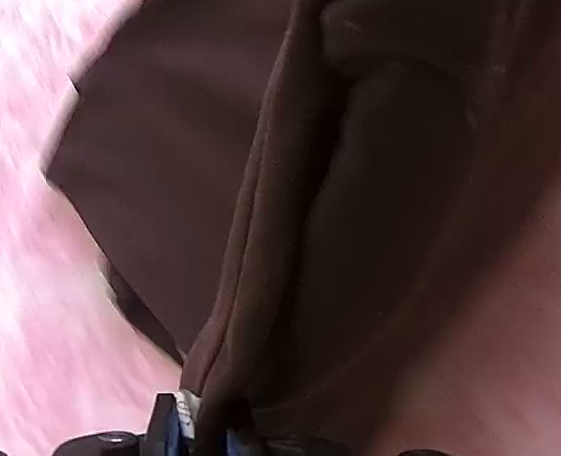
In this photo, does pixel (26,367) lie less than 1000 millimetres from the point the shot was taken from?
Yes.
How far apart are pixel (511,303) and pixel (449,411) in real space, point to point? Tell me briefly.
From pixel (511,303) to pixel (449,411) it is 63 millimetres.
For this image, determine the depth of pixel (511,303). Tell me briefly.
Measured from the camera, pixel (511,303) is 284 millimetres away.
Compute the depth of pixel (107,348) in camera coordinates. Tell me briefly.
Relative to the camera, pixel (107,348) sits at a depth of 445 millimetres.
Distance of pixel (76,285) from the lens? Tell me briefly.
From the viewpoint of this photo, pixel (76,285) is 467 millimetres away.
